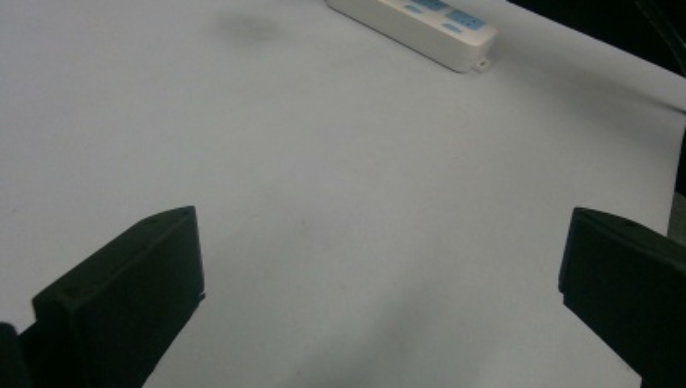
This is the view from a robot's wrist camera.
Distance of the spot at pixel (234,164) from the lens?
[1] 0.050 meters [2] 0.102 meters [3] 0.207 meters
[3] 0.207 meters
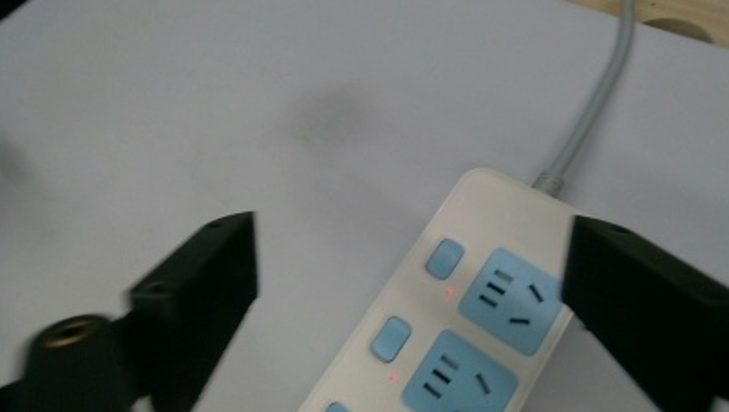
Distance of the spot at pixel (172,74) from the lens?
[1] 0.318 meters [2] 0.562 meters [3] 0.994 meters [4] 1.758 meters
[1] 0.318 meters
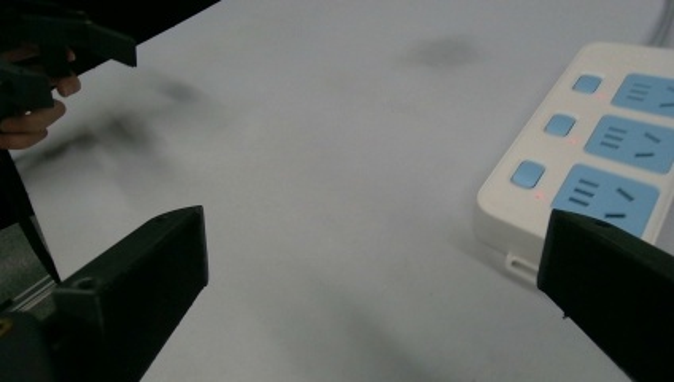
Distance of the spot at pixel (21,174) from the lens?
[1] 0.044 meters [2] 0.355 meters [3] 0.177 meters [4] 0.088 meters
[2] 0.355 meters
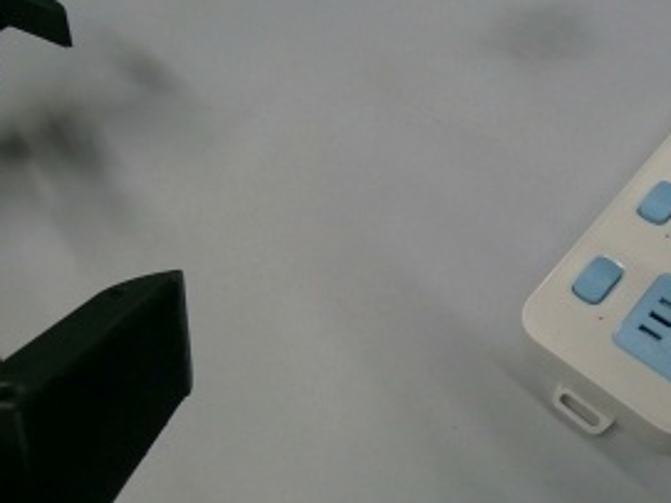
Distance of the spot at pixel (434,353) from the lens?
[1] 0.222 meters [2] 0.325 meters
[1] 0.222 meters
